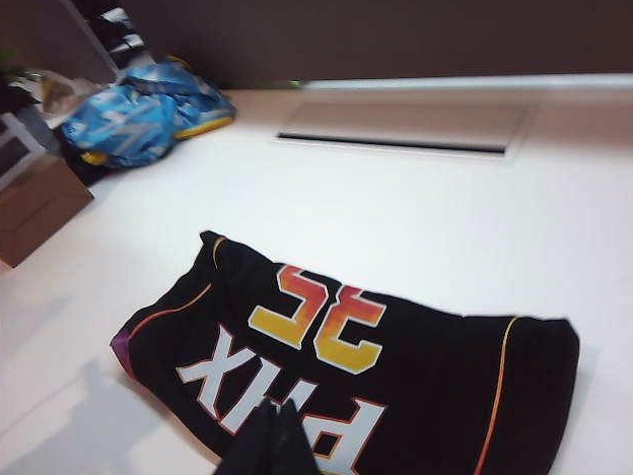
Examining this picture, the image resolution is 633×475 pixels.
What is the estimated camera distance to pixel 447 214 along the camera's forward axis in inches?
19.92

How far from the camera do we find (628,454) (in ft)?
0.992

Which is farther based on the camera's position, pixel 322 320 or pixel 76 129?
pixel 76 129

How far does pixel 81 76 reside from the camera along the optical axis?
124.0 cm

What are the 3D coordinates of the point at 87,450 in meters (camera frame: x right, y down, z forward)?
(-0.224, 0.209, 0.458)

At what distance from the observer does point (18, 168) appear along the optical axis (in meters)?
0.788

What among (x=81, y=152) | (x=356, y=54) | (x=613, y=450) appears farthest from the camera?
(x=81, y=152)

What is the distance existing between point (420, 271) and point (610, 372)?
0.182 meters

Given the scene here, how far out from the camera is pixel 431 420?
35.5 cm

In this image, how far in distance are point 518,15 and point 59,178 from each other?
72.8cm

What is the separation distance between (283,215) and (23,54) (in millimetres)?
1082

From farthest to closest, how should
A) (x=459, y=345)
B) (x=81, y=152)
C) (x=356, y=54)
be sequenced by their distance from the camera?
(x=81, y=152) → (x=356, y=54) → (x=459, y=345)

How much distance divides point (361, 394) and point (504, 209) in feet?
0.805

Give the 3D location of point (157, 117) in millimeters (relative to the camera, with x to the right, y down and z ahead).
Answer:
(-282, -214, 829)

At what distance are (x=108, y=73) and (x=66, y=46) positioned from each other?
114 millimetres

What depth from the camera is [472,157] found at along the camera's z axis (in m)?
0.556

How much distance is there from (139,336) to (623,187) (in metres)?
0.512

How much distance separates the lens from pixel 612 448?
1.012ft

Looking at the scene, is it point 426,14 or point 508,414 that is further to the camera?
point 426,14

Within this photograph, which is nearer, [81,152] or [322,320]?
[322,320]

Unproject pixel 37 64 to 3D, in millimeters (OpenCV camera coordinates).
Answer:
(-755, -467, 1264)

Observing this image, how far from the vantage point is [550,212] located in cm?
45.9

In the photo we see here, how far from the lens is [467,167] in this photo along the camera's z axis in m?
0.546
